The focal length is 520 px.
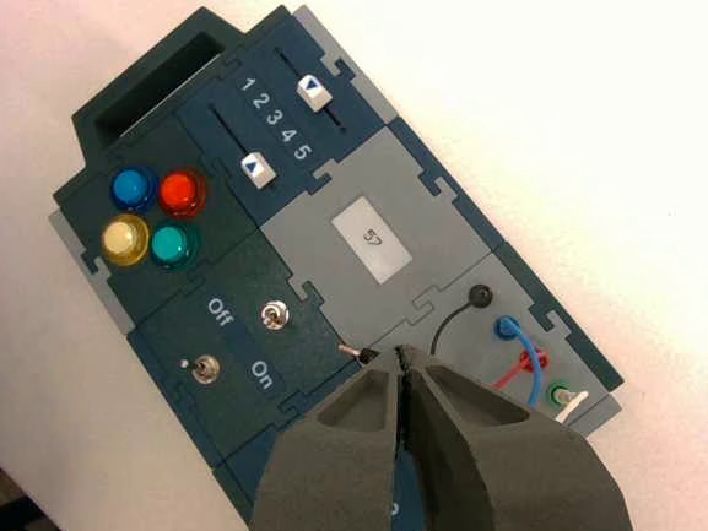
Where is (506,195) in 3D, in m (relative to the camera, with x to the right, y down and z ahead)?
(0.111, -0.051, 0.378)

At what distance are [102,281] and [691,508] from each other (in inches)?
16.21

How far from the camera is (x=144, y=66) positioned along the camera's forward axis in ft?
1.161

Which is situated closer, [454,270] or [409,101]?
[454,270]

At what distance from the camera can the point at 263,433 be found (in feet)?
1.010

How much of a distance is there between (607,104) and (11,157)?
0.492 m

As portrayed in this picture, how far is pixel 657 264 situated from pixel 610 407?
0.430 ft

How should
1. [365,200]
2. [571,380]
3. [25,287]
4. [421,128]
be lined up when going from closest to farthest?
[571,380] < [365,200] < [421,128] < [25,287]

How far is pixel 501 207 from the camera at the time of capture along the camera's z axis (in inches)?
14.86

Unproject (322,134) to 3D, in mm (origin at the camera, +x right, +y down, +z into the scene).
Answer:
(-19, -81, 325)

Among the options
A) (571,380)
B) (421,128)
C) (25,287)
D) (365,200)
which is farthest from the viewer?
(25,287)

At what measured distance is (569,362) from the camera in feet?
0.924

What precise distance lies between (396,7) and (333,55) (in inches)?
4.59

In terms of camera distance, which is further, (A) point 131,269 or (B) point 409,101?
(B) point 409,101

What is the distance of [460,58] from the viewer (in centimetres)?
39.7

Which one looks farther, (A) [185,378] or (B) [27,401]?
(B) [27,401]

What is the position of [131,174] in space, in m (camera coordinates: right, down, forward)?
(-0.141, -0.058, 0.336)

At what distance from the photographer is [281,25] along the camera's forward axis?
339mm

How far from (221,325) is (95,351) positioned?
168 millimetres

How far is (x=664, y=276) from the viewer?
351 mm

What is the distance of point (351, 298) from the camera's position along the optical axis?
30.9 cm

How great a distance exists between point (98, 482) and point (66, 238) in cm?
20.0

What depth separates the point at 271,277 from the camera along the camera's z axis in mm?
319
